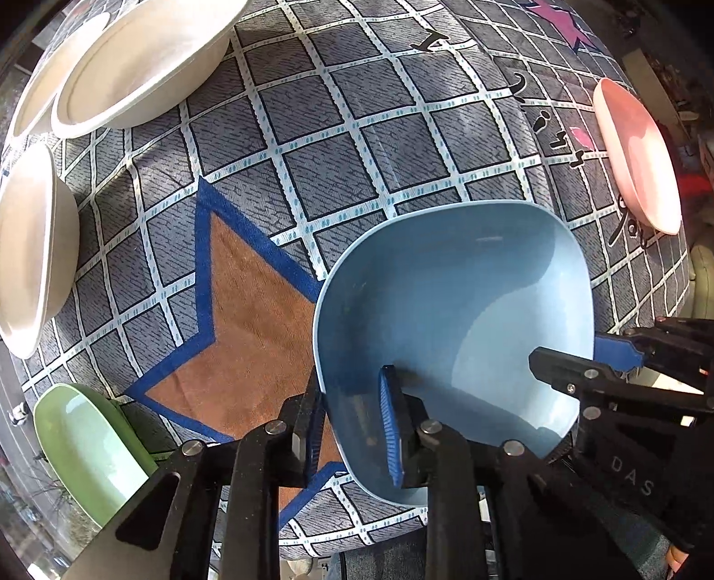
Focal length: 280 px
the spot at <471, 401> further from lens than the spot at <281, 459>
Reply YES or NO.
YES
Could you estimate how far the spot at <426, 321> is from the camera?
About 0.130 m from the camera.
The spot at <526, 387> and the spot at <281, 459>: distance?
Roughly 0.134 m.
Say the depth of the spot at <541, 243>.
It's 0.122 m away.
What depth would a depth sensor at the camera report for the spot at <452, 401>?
0.130 m from the camera.
